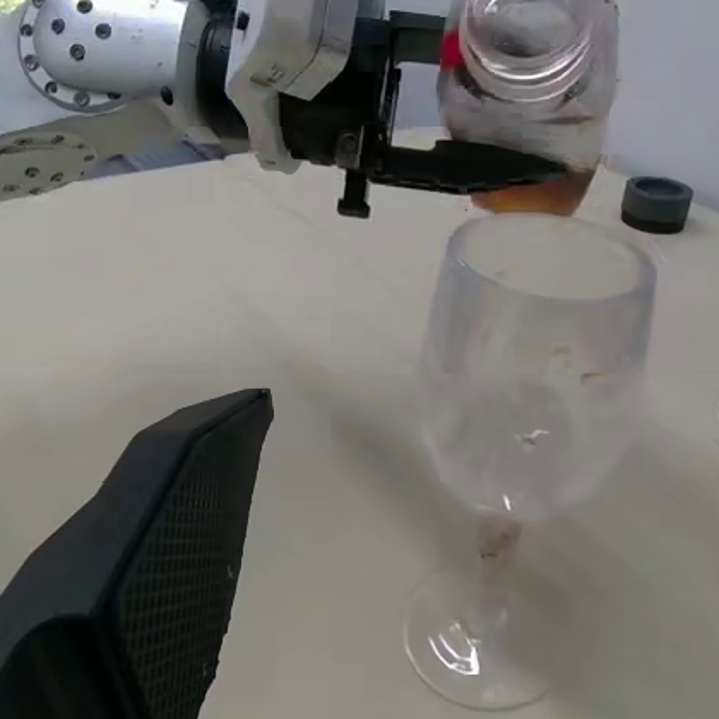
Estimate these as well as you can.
(1) The bottle is the goal; which way does the cap @ [654, 201] move relative to the camera: farther or closer?
Solution: closer
(2) Is the cap @ [654, 201] too wide to fit between gripper fingers opened all the way to 4.3 cm? Return a boolean.
Solution: true
(3) What horizontal direction, left or right, takes the cap @ [654, 201] to the bottle in this picture?
Solution: left
